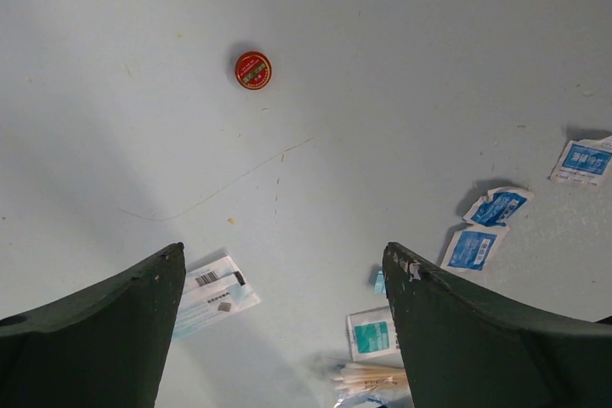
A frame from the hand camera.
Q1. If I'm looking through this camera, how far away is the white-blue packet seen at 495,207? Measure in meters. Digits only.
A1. 0.312

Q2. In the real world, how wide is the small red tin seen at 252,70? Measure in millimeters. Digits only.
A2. 25

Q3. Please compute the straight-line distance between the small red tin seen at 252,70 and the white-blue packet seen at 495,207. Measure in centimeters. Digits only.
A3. 23.2

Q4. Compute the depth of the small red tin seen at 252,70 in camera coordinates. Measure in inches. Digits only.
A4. 10.1

